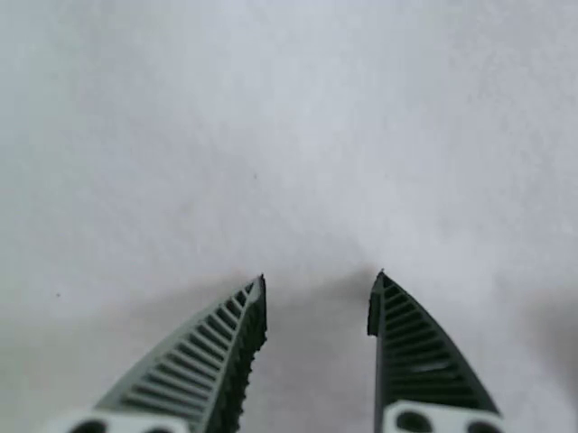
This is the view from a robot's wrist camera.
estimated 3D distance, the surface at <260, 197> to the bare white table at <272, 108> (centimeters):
3
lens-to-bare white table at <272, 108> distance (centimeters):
14
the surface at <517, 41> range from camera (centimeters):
14
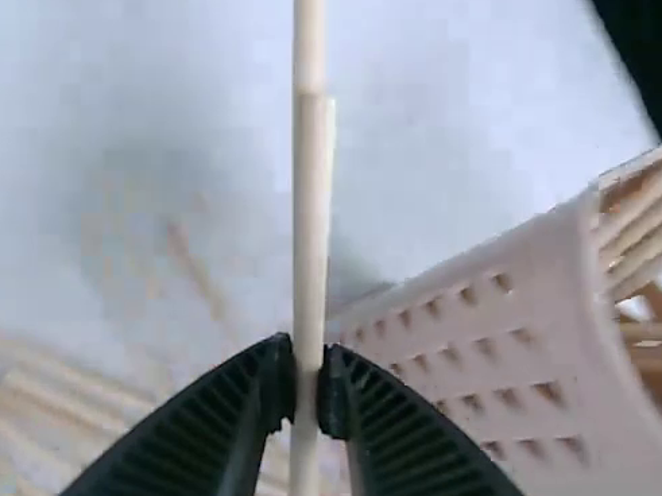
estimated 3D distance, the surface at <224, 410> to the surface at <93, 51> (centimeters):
21
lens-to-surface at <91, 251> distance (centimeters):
25
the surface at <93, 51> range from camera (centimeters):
27
